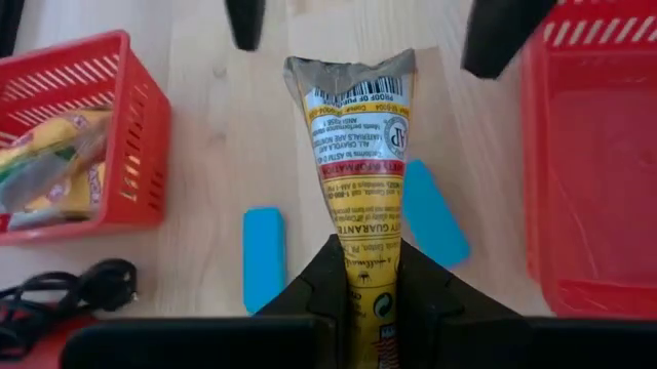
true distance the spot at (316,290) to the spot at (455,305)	1.1 in
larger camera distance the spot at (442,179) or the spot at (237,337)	the spot at (442,179)
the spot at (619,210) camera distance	6.1 in
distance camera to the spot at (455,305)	2.4 in
